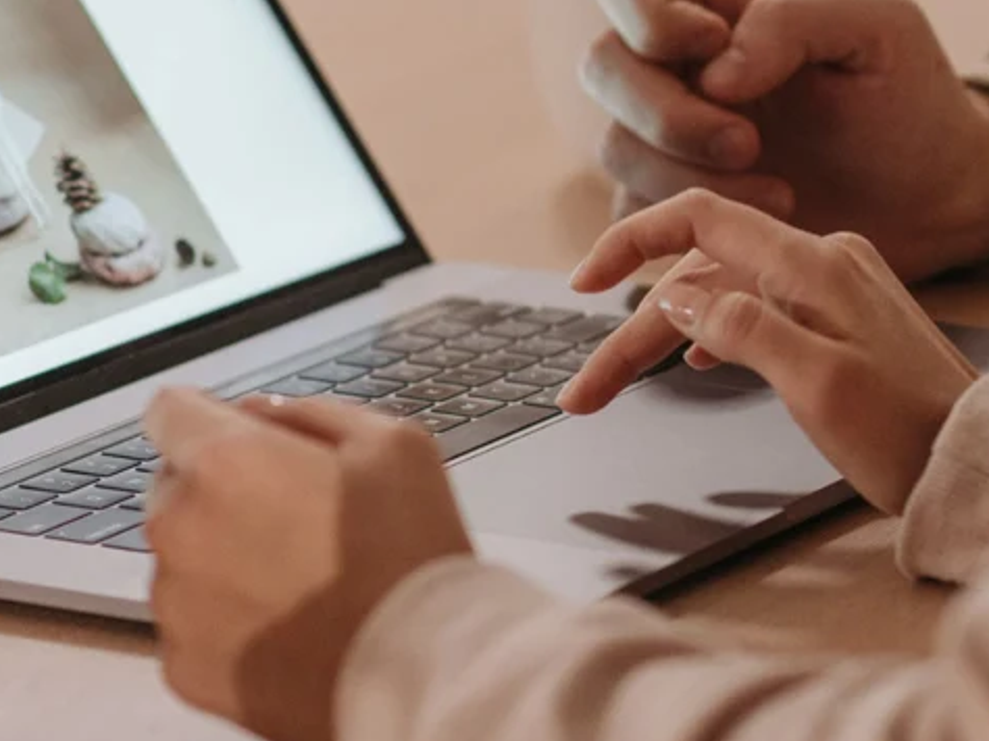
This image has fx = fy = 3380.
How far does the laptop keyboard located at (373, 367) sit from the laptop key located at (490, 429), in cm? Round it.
8
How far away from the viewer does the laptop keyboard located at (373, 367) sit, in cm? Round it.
114
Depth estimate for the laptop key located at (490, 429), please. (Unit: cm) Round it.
107
